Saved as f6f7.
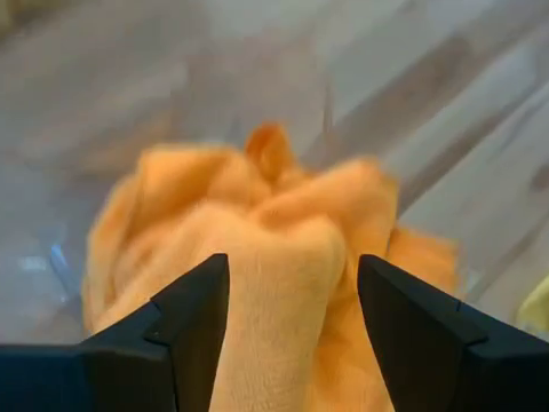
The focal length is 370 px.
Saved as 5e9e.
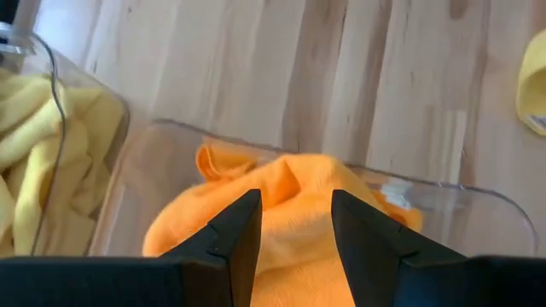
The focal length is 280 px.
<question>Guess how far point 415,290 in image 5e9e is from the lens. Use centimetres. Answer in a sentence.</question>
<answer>Point 415,290 in image 5e9e sits about 5.5cm away.</answer>
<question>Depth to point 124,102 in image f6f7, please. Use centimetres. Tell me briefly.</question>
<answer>Around 23.4cm.</answer>
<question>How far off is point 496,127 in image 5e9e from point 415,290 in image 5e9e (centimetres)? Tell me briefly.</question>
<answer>Approximately 28.8cm.</answer>
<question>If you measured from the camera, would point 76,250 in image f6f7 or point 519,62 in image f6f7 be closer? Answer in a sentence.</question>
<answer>That would be point 76,250 in image f6f7.</answer>
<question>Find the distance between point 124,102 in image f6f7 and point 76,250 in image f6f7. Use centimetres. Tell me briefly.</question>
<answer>9.7cm</answer>
